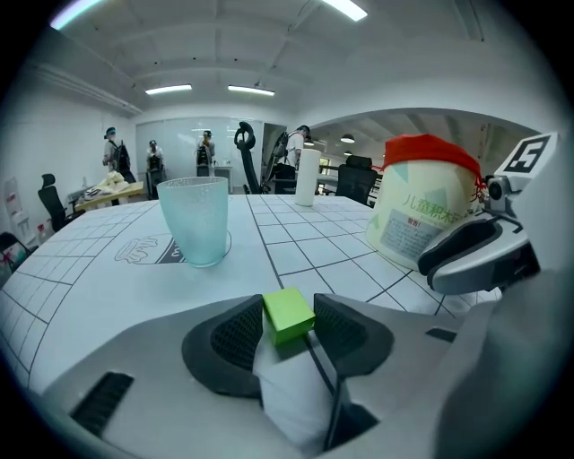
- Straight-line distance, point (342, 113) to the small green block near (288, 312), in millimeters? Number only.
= 3680
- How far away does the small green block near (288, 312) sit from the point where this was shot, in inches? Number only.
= 3
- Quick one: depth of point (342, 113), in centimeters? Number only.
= 236
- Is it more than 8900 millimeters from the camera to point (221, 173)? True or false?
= false
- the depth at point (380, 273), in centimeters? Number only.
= 17
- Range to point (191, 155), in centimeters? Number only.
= 340
